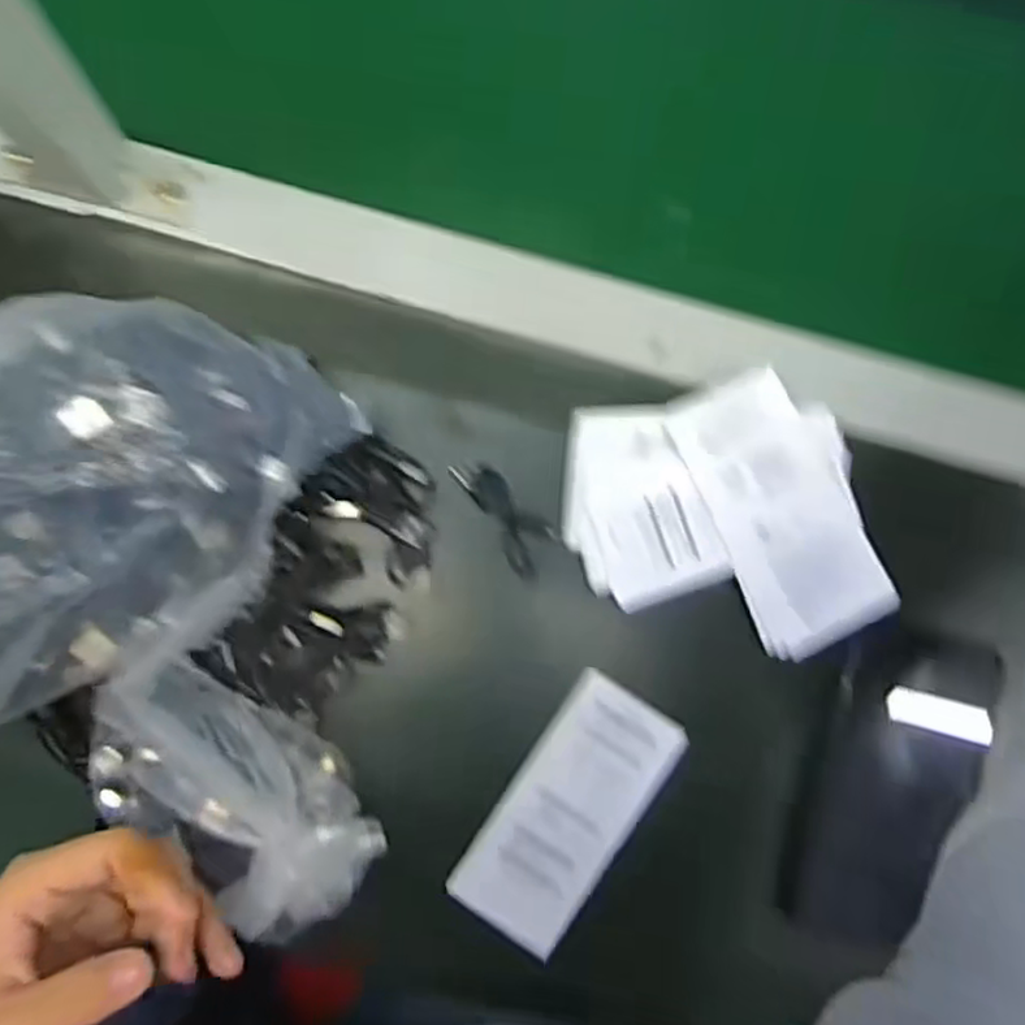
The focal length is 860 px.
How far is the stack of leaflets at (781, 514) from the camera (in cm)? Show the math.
Edges: (731, 379), (846, 637)
True span ≈ 13.2 cm
Span in pixels = sqrt((846 - 731)^2 + (637 - 379)^2) = 282 px
Depth = focal length * true span / span in pixels = 860 * 13.2 / 282 = 40.3 cm
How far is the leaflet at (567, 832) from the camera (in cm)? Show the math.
Edges: (644, 701), (494, 928)
True span ≈ 12.7 cm
Span in pixels = sqrt((644 - 494)^2 + (928 - 701)^2) = 272 px
Depth = focal length * true span / span in pixels = 860 * 12.7 / 272 = 40.2 cm
